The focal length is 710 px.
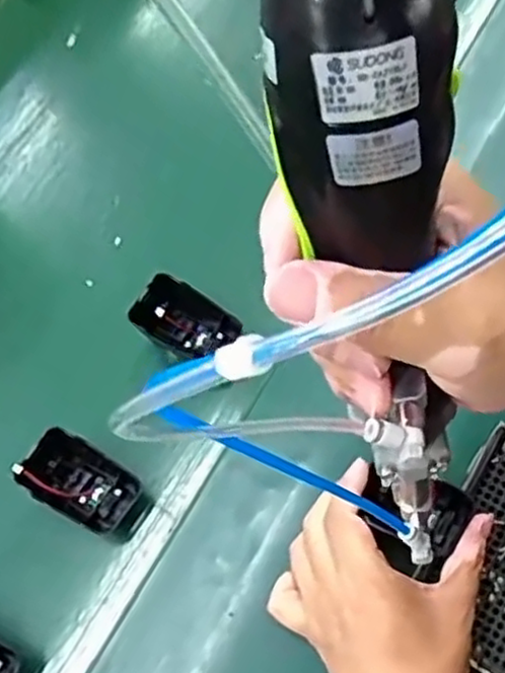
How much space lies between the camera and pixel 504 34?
0.611 metres

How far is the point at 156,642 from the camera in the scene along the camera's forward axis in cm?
42.1

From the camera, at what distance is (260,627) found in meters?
0.418

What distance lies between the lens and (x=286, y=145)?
19.3cm

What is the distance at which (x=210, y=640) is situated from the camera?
0.419 metres

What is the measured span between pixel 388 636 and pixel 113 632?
181 millimetres

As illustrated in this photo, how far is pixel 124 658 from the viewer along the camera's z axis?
419 millimetres

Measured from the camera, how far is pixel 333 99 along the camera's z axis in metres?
0.174

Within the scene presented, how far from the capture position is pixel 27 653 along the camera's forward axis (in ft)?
1.485

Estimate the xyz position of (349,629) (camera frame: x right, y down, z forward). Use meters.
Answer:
(0.052, 0.157, 0.357)

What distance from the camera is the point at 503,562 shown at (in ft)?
1.321

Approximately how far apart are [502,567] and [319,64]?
1.102ft

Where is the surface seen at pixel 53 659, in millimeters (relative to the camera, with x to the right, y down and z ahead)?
(-120, 201, 439)

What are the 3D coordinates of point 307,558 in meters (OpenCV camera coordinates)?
(0.033, 0.131, 0.400)
